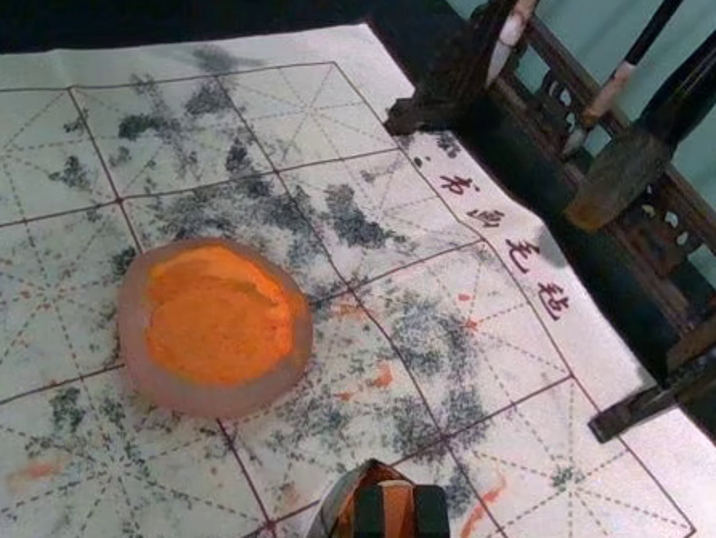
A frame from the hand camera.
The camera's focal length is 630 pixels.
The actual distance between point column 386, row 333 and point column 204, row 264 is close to 10.3 cm.
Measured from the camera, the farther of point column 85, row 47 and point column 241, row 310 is point column 85, row 47.
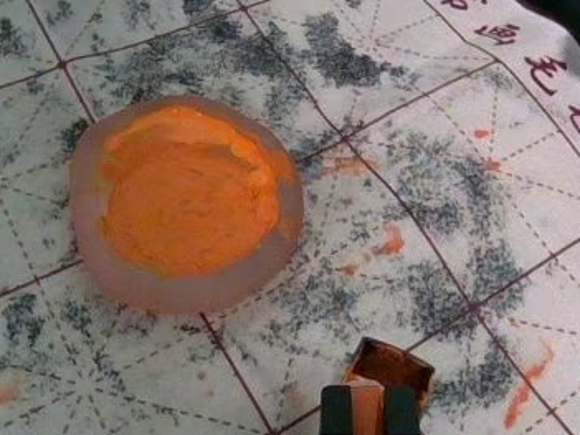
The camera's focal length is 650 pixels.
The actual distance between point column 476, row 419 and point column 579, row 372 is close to 5.0 cm.
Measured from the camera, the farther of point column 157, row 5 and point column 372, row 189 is point column 157, row 5.
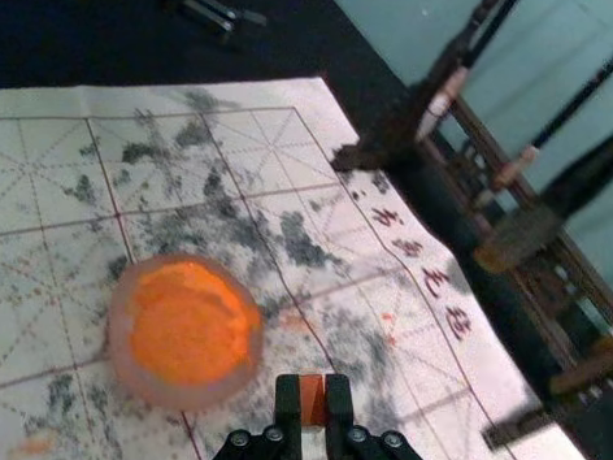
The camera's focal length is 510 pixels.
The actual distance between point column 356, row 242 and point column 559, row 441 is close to 20.0 cm.
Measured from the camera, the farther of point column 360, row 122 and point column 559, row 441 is point column 360, row 122.
